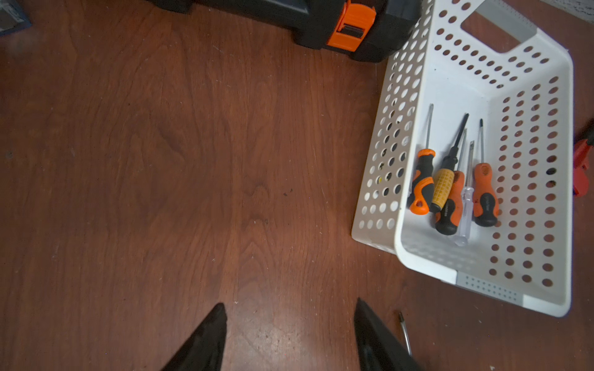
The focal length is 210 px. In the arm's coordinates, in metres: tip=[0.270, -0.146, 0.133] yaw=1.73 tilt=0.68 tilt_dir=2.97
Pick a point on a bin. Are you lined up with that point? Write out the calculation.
Bin: pixel (482, 76)
Where the gripper would land if lowered straight down: (260, 263)
Gap right in the image: about 0.327 m
Gap up in the image: about 0.243 m
Image right, in the arm's axes = (cos(yaw), sin(yaw)) = (cos(1.73), sin(1.73)) = (-0.159, 0.987)
Image up, in the arm's axes = (-sin(yaw), cos(yaw)) = (-0.987, -0.159)
Move = gap right * image right + gap up * image up = 0.327 * (-0.159, 0.987) + 0.243 * (-0.987, -0.159) = (-0.292, 0.284) m
Target = tip + move = (0.270, -0.146) + (-0.292, 0.284) = (-0.022, 0.138) m
Length of the move = sqrt((-0.292)^2 + 0.284^2) = 0.407 m
Lined up (within 0.02 m)? 0.407 >= 0.02, so no
